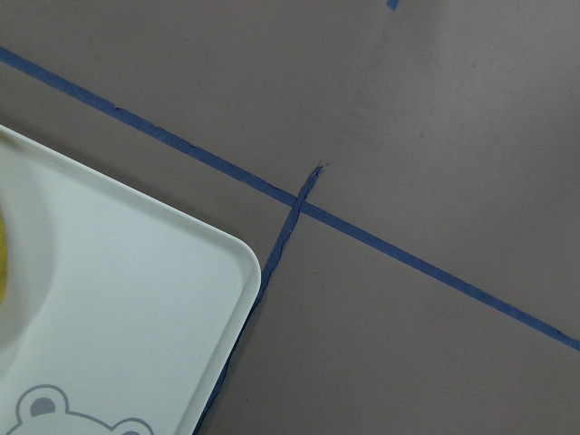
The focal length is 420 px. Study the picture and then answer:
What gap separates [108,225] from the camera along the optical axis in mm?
323

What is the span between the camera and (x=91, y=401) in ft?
1.026

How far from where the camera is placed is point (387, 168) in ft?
1.251

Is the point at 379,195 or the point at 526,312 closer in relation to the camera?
the point at 379,195

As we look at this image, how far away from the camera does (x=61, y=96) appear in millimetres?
322

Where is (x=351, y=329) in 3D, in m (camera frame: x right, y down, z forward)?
(0.053, 0.095, 0.365)

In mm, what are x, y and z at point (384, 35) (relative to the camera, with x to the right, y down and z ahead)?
(87, -170, 388)

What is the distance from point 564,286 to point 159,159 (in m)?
0.402

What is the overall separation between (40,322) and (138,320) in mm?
68

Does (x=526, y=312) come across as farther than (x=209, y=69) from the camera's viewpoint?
Yes

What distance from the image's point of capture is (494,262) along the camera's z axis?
0.401 metres

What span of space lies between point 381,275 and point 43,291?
0.887ft

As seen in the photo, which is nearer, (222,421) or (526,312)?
(222,421)

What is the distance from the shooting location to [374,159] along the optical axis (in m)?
0.379

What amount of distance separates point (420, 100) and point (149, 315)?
0.303 meters

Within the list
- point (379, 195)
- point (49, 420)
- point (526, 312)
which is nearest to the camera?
point (49, 420)

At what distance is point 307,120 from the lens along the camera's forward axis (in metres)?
0.366

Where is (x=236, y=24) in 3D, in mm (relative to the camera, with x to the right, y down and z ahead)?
(-45, -166, 357)

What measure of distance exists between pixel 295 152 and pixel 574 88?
0.308 meters

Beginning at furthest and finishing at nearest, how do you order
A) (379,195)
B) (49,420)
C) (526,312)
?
(526,312) → (379,195) → (49,420)

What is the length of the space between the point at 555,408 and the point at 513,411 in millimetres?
49

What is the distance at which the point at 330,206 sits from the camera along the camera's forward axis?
1.204 ft

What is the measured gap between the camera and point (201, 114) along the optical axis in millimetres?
346
